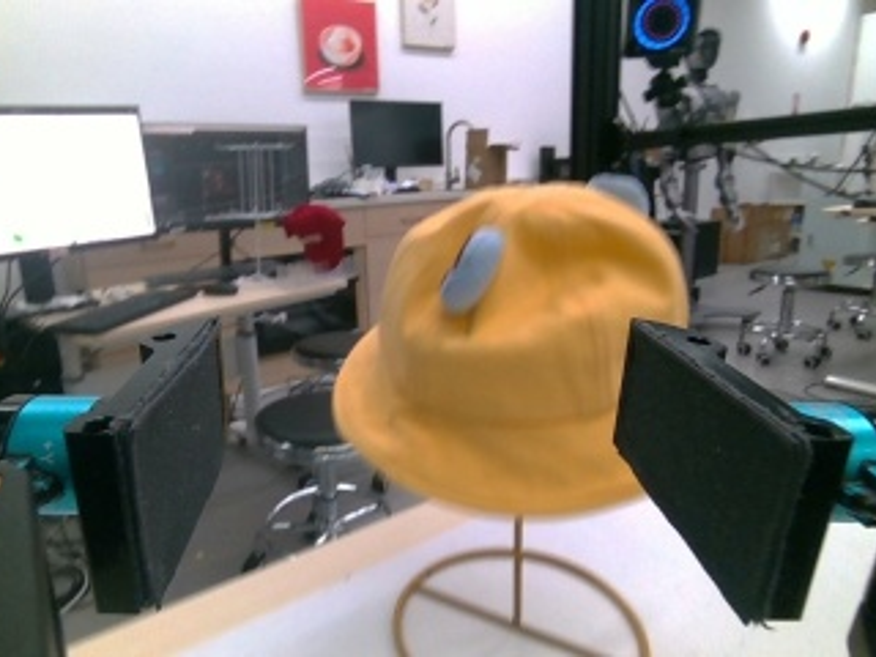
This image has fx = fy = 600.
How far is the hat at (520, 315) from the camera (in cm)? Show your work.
Actual size ≈ 16.2 cm
Opposite edges: (469, 504), (557, 185)
Size in pixels = √((557 - 469)² + (504 - 185)²) = 331 px
Depth = focal length · actual size / size in pixels = 600 · 16.2 / 331 = 29.4 cm
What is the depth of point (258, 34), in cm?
306.6
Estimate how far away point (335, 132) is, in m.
3.376
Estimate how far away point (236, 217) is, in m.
1.831
